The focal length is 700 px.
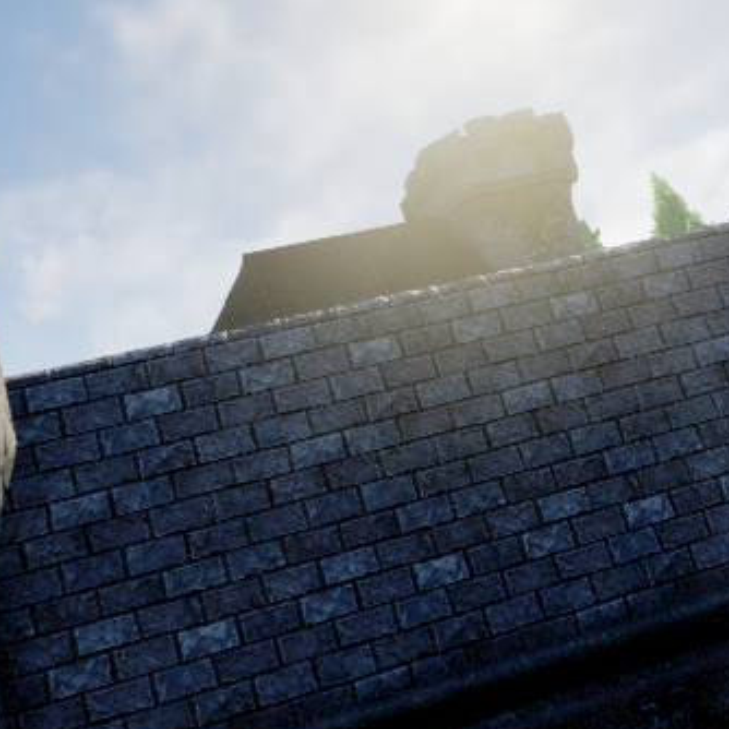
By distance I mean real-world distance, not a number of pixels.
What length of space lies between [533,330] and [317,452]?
1.78 metres

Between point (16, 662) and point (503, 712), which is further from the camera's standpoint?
point (503, 712)

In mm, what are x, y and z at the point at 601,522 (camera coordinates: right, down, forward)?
(1543, 1069, 4769)

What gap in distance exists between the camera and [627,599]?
183 inches

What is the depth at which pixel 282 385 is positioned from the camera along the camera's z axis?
455 centimetres

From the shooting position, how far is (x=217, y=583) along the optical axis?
4092 mm

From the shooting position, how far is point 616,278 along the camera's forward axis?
210 inches

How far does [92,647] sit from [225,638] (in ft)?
2.55

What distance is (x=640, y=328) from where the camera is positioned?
527 cm

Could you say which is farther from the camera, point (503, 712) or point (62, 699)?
point (503, 712)

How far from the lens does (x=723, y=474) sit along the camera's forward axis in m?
5.07

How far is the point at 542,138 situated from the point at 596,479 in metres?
38.7

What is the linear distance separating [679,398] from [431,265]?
33527mm

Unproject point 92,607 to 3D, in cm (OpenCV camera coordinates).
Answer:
(-161, 145, 389)

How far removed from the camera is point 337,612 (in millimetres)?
4208

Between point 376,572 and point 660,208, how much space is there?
3438cm

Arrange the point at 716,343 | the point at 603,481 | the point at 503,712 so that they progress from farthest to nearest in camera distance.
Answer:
1. the point at 716,343
2. the point at 603,481
3. the point at 503,712

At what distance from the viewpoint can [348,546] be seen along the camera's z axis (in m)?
4.34

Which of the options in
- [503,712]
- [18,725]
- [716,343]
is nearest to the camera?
[18,725]

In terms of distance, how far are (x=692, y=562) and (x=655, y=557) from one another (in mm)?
262

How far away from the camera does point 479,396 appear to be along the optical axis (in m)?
4.83

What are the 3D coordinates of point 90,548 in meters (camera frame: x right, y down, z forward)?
(-1.66, 1.12, 3.98)

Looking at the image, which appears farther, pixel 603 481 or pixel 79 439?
pixel 603 481
